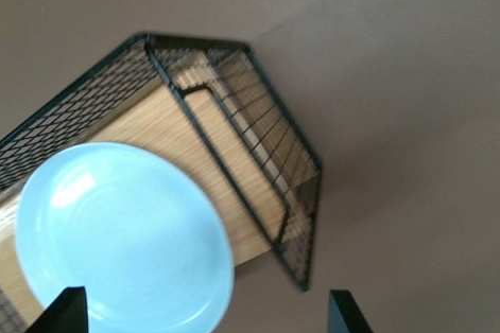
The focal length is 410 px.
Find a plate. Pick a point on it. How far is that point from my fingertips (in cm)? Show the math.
Where the fingertips would meet: at (212, 300), depth ≈ 16.4 cm
Plate: at (115, 223), depth ≈ 31.4 cm
Ahead = object depth − fingertip depth = 31.4 − 16.4 = 15.0 cm
Right of the fingertips ≈ -8.4 cm
Down from the fingertips ≈ -0.5 cm
Total distance = √(ahead² + right² + down²) = √(15.0² + (-8.4)² + (-0.5)²) = 17.2 cm
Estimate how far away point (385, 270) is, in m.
0.46
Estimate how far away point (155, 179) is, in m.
0.30
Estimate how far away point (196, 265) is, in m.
0.31
